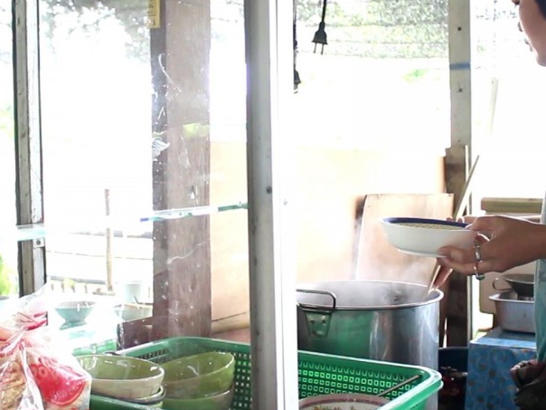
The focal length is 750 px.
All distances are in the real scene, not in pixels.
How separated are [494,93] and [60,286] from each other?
2.25m

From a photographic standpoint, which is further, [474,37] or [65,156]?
[474,37]

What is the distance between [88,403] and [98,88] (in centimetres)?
78

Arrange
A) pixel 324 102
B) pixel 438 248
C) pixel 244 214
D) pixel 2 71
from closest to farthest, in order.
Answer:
pixel 244 214 → pixel 438 248 → pixel 2 71 → pixel 324 102

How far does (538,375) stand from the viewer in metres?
1.45

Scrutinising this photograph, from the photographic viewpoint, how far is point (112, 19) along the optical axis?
171cm

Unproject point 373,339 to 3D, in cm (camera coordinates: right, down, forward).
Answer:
(26, 35, 195)

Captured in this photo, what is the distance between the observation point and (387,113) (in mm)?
4467

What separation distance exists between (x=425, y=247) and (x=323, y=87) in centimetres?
291

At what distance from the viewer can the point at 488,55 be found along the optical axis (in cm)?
355

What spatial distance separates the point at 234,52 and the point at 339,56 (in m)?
2.92

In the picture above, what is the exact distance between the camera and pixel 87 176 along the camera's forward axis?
1.63 metres

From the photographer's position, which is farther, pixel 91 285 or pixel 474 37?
pixel 474 37

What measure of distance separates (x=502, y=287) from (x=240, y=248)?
1996mm

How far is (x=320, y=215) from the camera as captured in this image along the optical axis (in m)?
2.81

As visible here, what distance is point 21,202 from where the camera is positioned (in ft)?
5.24

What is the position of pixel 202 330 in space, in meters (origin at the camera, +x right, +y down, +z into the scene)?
(-0.16, 0.29, 1.72)

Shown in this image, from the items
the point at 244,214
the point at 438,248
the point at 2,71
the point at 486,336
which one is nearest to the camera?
the point at 244,214

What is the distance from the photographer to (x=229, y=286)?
1419mm

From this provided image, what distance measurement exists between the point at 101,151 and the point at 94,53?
235 millimetres

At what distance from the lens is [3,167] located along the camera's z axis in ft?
5.52

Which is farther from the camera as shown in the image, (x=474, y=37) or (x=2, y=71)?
(x=474, y=37)

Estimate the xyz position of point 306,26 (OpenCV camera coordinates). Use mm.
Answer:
(167, -872, 3638)
